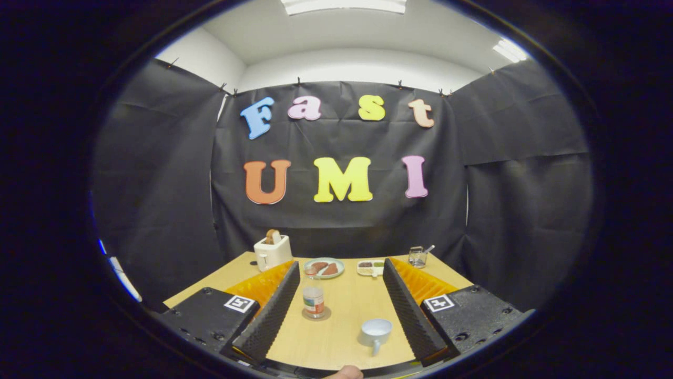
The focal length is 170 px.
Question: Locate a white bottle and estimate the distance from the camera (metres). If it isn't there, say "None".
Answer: None

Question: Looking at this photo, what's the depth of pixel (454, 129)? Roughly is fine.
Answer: About 0.99m.

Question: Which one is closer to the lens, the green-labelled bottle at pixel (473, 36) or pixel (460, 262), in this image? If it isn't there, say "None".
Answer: None

